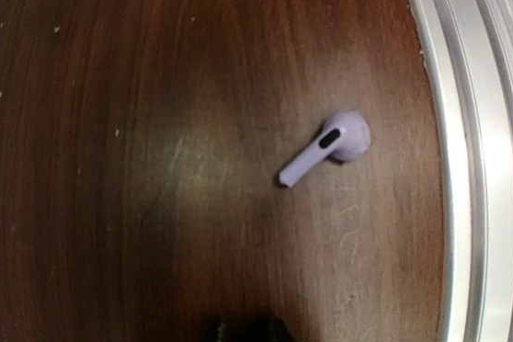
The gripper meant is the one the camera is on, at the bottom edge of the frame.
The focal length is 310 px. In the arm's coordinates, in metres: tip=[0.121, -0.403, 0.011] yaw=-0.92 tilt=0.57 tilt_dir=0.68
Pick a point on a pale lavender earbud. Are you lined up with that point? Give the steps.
Pale lavender earbud: at (344, 138)
Spot straight below the gripper: (248, 329)
Offset right in the picture ≈ 0.029 m
Offset up in the picture ≈ 0.062 m
Picture right, in the arm's axes = (cos(yaw), sin(yaw)) = (cos(-0.92), sin(-0.92)) = (0.606, -0.796)
Picture up, in the arm's axes = (-sin(yaw), cos(yaw)) = (0.796, 0.606)
Move = offset right · picture right + offset up · picture up = 0.029 · (0.606, -0.796) + 0.062 · (0.796, 0.606) = (0.067, 0.014) m
Goal = tip + move = (0.121, -0.403) + (0.067, 0.014) = (0.188, -0.389) m
Length of the move = √(0.067² + 0.014²) = 0.068 m
Lined up (within 0.02 m)? 0.068 ≥ 0.02, so no
